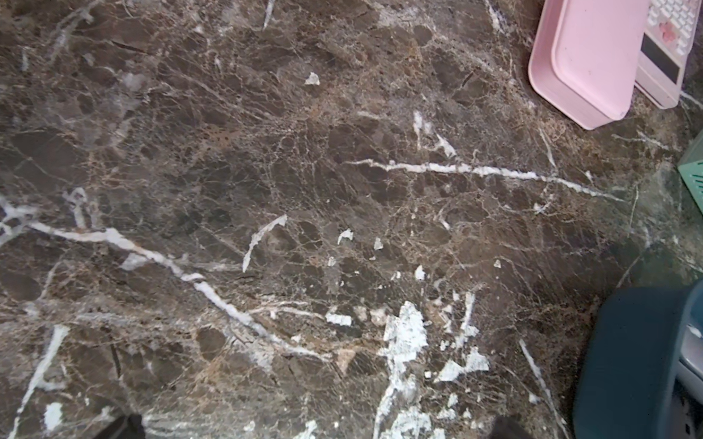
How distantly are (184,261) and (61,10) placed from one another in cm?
14.7

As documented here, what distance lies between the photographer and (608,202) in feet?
1.143

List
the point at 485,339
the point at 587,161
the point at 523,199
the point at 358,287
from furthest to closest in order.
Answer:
the point at 587,161, the point at 523,199, the point at 485,339, the point at 358,287

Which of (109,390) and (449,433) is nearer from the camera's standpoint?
(109,390)

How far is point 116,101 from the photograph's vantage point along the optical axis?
190 millimetres

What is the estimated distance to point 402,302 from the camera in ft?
0.813

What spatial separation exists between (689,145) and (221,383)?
500 millimetres

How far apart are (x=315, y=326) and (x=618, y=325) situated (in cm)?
23.4

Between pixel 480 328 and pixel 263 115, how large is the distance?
8.22 inches

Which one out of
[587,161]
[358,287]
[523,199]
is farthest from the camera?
[587,161]

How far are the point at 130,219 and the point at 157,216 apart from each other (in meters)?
0.014

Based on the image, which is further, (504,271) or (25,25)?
(504,271)

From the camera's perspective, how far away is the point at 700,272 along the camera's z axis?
0.390 meters

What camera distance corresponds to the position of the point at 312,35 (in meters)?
0.247

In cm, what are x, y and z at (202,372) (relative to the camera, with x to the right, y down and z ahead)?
(-8.4, 8.1, 18.9)

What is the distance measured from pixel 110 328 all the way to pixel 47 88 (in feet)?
0.411

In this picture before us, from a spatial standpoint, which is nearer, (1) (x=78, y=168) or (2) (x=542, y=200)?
(1) (x=78, y=168)

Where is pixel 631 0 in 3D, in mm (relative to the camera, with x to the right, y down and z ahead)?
(244, -180, 351)

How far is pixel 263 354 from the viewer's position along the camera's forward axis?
0.204 metres

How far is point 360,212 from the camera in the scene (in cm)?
24.4

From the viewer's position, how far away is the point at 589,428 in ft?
0.912

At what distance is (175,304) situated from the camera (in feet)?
0.617

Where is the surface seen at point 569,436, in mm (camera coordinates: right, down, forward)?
(167, 159, 292)
